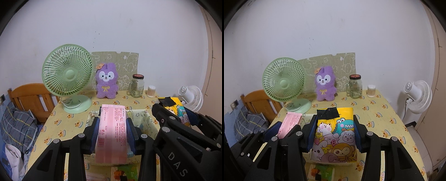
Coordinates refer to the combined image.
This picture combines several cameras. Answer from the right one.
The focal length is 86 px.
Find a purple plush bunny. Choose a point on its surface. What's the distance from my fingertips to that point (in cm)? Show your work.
Where the fingertips would meet: pixel (335, 118), depth ≈ 12.9 cm
Purple plush bunny: pixel (325, 85), depth ≈ 51.5 cm
Forward = object depth - fingertip depth = 51.5 - 12.9 = 38.6 cm
Right of the fingertips ≈ -5.5 cm
Down from the fingertips ≈ -9.8 cm
Straight-line distance = √(forward² + right² + down²) = √(38.6² + (-5.5)² + (-9.8)²) = 40.2 cm
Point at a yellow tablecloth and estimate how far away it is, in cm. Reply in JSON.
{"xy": [376, 108], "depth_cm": 41.7}
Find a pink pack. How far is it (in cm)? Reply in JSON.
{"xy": [290, 122], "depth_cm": 13.9}
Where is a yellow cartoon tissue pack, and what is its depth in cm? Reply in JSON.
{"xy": [335, 139], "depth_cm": 8.6}
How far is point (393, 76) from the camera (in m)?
0.566
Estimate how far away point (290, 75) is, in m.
0.332
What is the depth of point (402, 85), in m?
0.596
